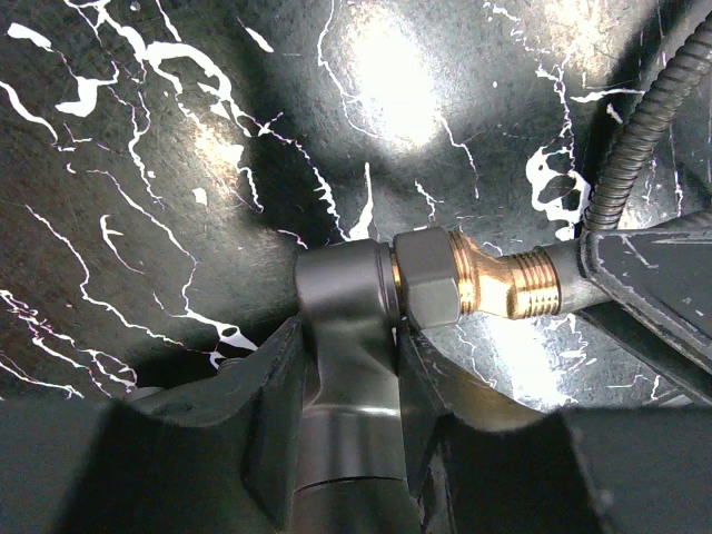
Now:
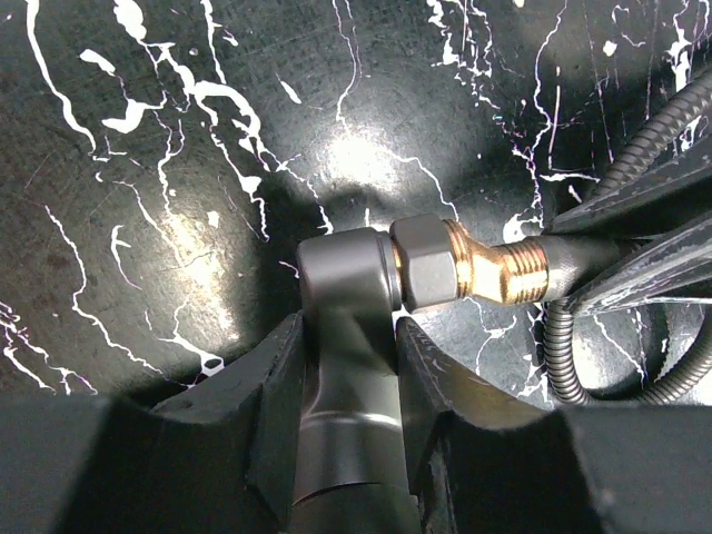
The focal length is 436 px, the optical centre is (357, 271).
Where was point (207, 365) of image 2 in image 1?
[224, 334]
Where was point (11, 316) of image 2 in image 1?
[29, 311]
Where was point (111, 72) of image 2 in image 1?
[48, 48]
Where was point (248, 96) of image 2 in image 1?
[210, 52]
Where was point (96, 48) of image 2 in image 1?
[22, 20]
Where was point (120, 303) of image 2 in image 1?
[127, 288]
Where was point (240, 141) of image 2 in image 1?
[212, 108]
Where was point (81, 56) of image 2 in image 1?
[9, 32]
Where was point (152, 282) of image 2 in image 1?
[153, 265]
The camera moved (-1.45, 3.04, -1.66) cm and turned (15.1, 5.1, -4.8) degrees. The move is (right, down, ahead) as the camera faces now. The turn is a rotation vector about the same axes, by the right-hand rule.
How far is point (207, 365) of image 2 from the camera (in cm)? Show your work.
Same point in image 1: (224, 334)
Lens distortion: small
With the camera's turn undone = (224, 334) rotated by (-15.1, -5.1, 4.8) degrees = (158, 448)
Shift in y = 448 - 365 = 83 px
Pixels from centre = 448 - 271 = 177 px
Depth = (focal length · move down - pixels from centre · move ahead) / shift = (436 · 3.04 - 177 · (-1.66)) / 83 = (1325.44 - (-293.82)) / 83 = 1619.26 / 83 = 19.5 cm
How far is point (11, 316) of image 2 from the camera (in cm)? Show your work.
Same point in image 1: (29, 311)
Lens distortion: small
With the camera's turn undone = (29, 311) rotated by (-15.1, -5.1, 4.8) degrees = (-65, 407)
Shift in y = 407 - 316 = 91 px
Pixels from centre = 407 - 271 = 136 px
Depth = (focal length · move down - pixels from centre · move ahead) / shift = (436 · 3.04 - 136 · (-1.66)) / 91 = (1325.44 - (-225.76)) / 91 = 1551.2 / 91 = 17.0 cm
